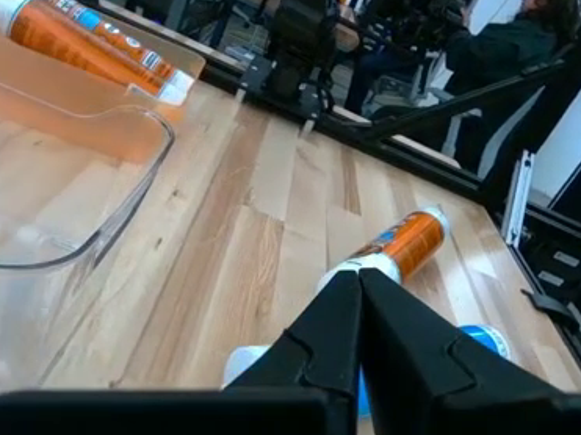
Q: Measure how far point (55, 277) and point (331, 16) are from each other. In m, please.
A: My estimate is 0.496 metres.
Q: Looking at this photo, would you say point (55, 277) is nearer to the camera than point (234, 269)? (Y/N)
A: Y
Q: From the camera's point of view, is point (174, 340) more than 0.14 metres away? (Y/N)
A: Y
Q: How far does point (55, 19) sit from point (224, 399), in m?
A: ~0.508 metres
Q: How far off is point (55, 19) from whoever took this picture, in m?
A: Approximately 0.459 metres.
